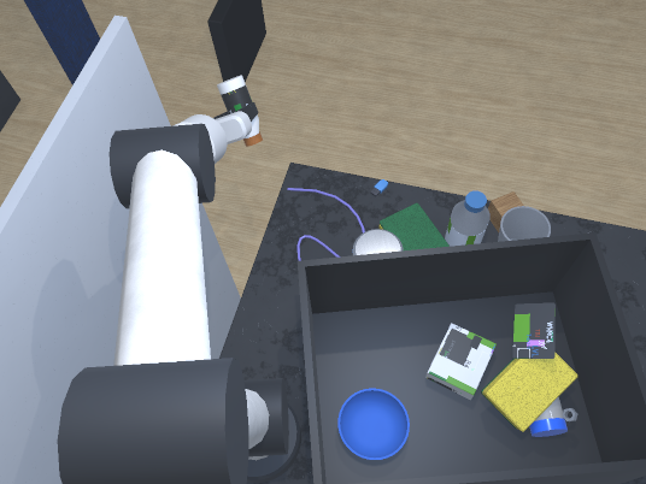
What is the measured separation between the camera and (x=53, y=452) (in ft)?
3.11

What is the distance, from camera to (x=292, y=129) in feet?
7.46

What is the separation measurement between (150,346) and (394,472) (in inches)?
20.82

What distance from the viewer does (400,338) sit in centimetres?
92.4

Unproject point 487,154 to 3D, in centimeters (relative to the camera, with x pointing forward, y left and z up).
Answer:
(217.4, -58.7, 31.1)

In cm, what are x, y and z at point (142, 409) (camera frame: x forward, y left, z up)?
(36.1, 11.1, -10.4)

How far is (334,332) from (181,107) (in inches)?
65.73

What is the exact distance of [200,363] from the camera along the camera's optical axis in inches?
15.59

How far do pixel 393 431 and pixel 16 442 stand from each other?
54.7 cm

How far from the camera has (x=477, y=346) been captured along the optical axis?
0.89m

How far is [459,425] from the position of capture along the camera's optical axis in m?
0.86

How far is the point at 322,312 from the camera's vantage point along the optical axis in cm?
94.8

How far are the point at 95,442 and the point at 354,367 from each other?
0.59m

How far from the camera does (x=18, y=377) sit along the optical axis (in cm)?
82.0

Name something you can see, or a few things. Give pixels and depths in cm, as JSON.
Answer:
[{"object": "bowl", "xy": [374, 424], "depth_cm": 85.8}, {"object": "bottle", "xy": [468, 220], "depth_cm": 89.5}, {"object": "card", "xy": [534, 331], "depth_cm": 83.5}, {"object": "box", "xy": [460, 361], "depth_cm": 87.4}]
